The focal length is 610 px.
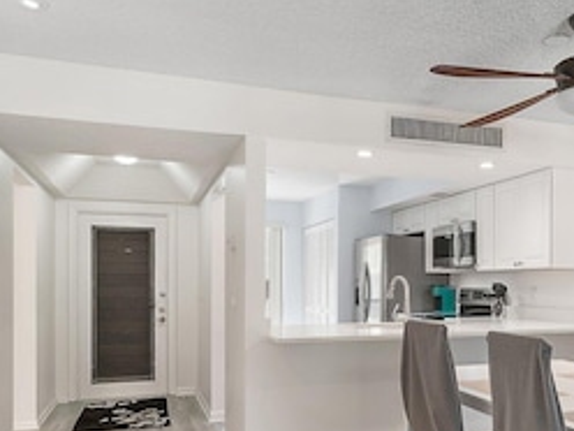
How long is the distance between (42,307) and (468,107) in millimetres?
4035

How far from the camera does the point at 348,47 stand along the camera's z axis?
3.29 m

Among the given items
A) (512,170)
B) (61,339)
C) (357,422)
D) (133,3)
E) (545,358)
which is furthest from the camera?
(61,339)

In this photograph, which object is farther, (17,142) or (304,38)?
(17,142)

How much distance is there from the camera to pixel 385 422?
392 cm

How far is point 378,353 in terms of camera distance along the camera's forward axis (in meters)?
3.97

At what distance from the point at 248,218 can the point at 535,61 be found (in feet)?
6.17

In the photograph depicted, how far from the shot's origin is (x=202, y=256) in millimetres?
6670

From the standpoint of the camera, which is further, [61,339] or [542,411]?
[61,339]

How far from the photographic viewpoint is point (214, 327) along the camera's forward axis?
558cm

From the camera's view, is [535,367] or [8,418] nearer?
[535,367]

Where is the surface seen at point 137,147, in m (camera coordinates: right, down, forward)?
(-0.92, -0.41, 4.30)

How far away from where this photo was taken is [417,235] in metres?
6.35

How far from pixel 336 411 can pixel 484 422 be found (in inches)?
47.7

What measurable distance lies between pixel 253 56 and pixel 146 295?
160 inches

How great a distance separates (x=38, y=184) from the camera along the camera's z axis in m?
5.66

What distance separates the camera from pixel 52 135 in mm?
4052

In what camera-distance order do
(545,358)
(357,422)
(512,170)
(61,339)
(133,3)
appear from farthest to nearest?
(61,339)
(512,170)
(357,422)
(133,3)
(545,358)

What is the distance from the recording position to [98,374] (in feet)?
22.1

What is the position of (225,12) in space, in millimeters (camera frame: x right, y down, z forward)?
(-240, -887, 2977)

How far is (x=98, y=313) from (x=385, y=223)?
3339 millimetres

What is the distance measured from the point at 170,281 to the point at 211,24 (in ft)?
13.7

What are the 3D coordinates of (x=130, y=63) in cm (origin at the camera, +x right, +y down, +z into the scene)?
(-81, -80, 368)
